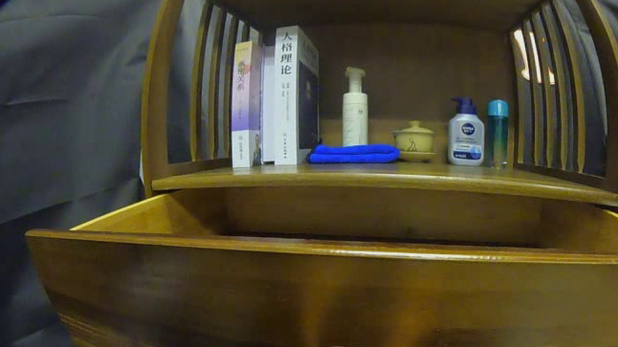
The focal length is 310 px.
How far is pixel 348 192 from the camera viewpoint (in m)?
0.43

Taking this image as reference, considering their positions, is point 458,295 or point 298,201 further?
point 298,201

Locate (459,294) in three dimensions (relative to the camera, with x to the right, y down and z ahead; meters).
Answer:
(0.064, 0.056, 0.112)

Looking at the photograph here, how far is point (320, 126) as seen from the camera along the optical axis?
2.092 ft

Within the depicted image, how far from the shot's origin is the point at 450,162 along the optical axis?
544 millimetres

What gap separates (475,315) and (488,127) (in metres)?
0.48

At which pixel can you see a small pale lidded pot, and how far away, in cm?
(415, 140), 50.7 cm

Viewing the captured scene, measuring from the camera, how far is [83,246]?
0.531 feet

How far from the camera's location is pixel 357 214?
0.42 m

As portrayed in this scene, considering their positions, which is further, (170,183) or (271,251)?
(170,183)

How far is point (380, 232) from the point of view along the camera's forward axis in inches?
16.36

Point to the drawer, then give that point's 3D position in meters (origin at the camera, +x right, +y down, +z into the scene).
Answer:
(381,318), at (0.031, 0.072, 0.120)

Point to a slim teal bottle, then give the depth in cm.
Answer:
(497, 131), 47.2 cm

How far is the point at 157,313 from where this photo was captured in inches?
5.86

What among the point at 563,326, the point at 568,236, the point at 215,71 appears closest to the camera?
the point at 563,326

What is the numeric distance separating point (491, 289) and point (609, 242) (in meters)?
0.22

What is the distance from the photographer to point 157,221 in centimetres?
32.8

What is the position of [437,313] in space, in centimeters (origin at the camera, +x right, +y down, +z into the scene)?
(5.6, 6.7, 11.4)

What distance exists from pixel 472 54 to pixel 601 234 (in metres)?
0.50

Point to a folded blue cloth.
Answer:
[354, 153]

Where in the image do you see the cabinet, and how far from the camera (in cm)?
[161,89], 36.3 cm

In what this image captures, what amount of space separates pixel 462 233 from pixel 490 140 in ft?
0.73

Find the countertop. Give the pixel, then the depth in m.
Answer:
(390,177), 0.282 m
